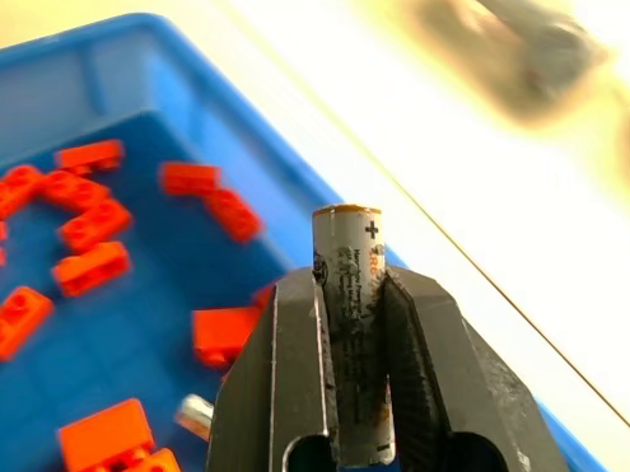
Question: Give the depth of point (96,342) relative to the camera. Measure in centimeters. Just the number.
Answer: 21.8

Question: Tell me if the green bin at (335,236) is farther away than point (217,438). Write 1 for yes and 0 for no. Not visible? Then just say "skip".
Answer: skip

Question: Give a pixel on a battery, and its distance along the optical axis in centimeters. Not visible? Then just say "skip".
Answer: (354,332), 9.1 cm

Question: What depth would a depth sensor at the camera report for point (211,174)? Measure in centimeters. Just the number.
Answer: 26.2

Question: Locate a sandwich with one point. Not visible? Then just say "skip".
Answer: skip

